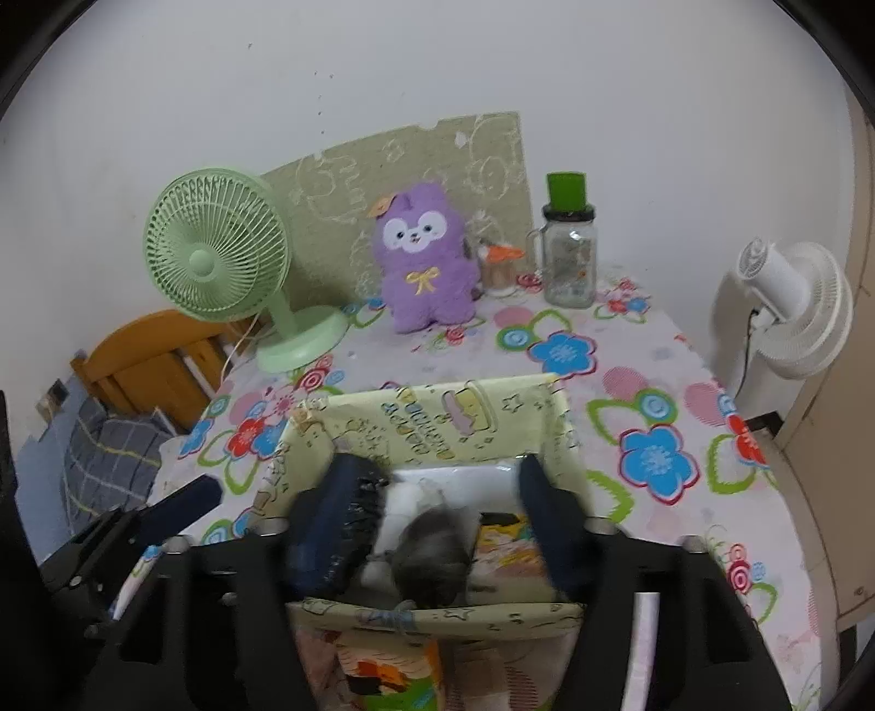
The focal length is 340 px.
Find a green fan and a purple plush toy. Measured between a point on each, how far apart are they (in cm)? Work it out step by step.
Green fan: pixel (217, 252), depth ≈ 31.7 cm
Purple plush toy: pixel (430, 280), depth ≈ 44.1 cm
Difference across the image ≈ 25.0 cm
Depth difference = 44.1 - 31.7 = 12.4 cm
Distance = sqrt(difference across the image^2 + depth difference^2) = sqrt(25.0^2 + 12.4^2) = 27.9 cm
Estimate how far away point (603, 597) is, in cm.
5.1
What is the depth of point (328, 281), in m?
0.585
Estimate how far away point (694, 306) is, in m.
0.570
